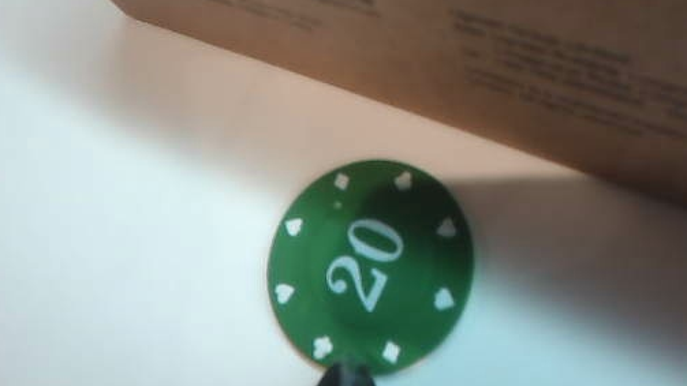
Query: From the camera's point of view, which is nearer: the green chip or the brown rectangular box?
Result: The brown rectangular box.
Query: Can I get the width of the green chip (cm)?
Result: 3.9 cm.
